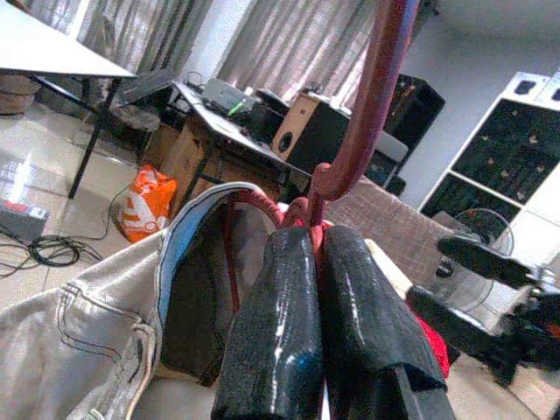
How far away does pixel column 359, row 213 sit from the point where this was shot?
106.2 cm
Let me know the depth of pixel column 361, row 213.
106.2 cm
Looking at this photo, would you say pixel column 69, row 64 is nearer to the camera than pixel column 501, row 260?
No
What's the distance to pixel column 12, row 237 from the camera position?
124.7 cm
checking depth order, pixel column 456, row 239 or pixel column 38, row 210 nearer the camera?
Pixel column 456, row 239
how far away is pixel column 359, row 213 from pixel column 38, row 210
114.2 cm
